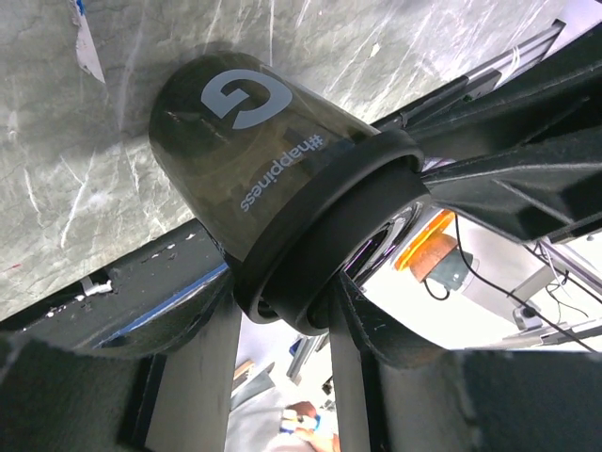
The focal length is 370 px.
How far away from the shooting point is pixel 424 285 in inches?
33.28

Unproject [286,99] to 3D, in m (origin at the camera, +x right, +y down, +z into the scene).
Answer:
(-0.005, -0.048, 0.138)

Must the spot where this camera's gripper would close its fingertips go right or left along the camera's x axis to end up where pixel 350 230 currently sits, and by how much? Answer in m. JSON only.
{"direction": "right", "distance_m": 0.021}

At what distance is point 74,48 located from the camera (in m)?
0.120

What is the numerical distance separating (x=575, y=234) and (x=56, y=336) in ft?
0.922

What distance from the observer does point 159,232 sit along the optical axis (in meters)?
0.217

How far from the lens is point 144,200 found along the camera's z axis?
189 mm

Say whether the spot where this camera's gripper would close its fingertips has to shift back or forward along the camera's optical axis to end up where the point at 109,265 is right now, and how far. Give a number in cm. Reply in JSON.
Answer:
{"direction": "forward", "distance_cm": 5.8}

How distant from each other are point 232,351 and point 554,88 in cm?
15.7

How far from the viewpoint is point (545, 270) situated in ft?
2.335

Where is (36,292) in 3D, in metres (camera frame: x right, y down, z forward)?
(-0.131, 0.032, 0.181)

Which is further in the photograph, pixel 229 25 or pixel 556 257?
pixel 556 257

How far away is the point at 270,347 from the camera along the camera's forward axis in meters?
0.642

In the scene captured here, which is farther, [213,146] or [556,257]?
[556,257]

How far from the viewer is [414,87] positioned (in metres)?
0.324

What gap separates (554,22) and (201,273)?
0.617m

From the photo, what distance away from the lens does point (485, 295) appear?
2.561 feet

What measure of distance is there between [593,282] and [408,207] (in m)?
0.732

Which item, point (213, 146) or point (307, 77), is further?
point (307, 77)

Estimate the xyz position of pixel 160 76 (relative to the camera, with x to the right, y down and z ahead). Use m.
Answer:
(-0.056, -0.061, 0.148)

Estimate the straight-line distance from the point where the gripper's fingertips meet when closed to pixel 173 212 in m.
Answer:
0.097

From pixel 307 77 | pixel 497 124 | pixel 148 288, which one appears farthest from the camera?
pixel 148 288

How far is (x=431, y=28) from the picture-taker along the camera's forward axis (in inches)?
10.80

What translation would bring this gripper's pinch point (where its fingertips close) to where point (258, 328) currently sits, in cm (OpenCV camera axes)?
(-5.1, 11.8, 35.2)

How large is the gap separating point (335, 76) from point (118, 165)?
14.1 cm

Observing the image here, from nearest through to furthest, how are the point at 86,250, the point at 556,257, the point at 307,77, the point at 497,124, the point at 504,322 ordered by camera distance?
1. the point at 497,124
2. the point at 86,250
3. the point at 307,77
4. the point at 556,257
5. the point at 504,322
